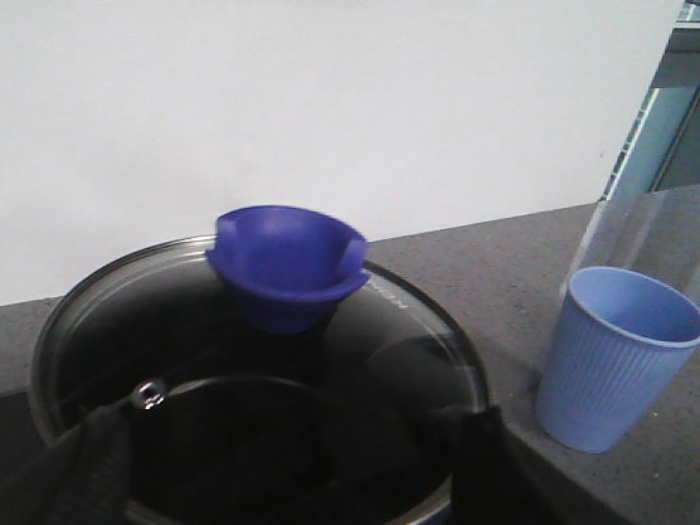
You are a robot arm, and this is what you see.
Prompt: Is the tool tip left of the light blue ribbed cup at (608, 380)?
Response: Yes

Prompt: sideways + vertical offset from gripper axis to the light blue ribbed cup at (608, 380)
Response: 19.0 cm to the right and 11.8 cm down

